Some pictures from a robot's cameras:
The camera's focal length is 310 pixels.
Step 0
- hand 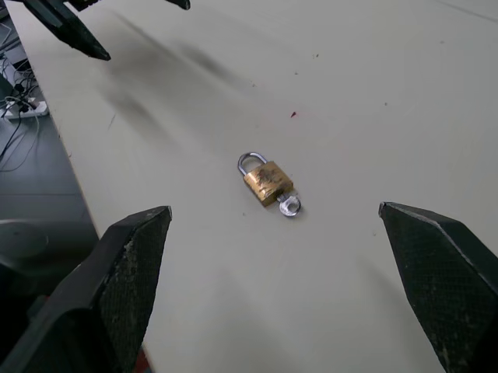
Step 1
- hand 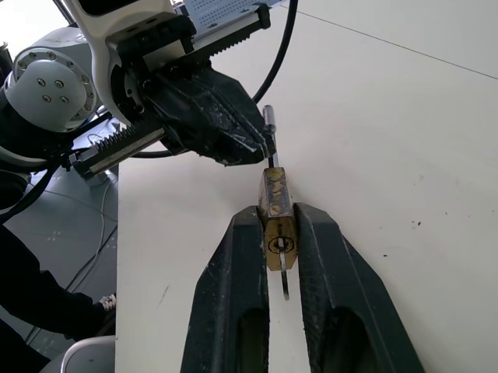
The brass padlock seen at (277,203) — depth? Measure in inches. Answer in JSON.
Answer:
{"estimate_in": 3.7}
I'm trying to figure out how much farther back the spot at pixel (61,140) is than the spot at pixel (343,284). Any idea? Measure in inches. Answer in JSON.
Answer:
{"estimate_in": 6.6}
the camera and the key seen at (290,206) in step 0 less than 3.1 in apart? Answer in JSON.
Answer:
{"estimate": false}
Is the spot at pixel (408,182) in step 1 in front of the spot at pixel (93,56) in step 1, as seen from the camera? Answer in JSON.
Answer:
{"estimate": false}
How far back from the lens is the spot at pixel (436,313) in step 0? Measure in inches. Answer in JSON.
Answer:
{"estimate_in": 2.8}
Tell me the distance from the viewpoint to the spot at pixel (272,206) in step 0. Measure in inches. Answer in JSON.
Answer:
{"estimate_in": 7.1}
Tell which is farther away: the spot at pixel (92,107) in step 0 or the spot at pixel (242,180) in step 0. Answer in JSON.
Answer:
{"estimate": "spot at pixel (92,107) in step 0"}
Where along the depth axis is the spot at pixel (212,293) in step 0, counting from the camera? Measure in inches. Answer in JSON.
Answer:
{"estimate_in": 6.1}
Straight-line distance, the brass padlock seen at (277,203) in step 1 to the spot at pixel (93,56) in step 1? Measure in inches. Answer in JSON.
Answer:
{"estimate_in": 4.2}
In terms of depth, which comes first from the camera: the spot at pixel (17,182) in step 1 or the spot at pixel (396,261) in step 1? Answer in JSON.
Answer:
{"estimate": "spot at pixel (396,261) in step 1"}
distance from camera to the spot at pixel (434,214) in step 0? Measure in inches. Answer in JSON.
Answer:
{"estimate_in": 3.2}
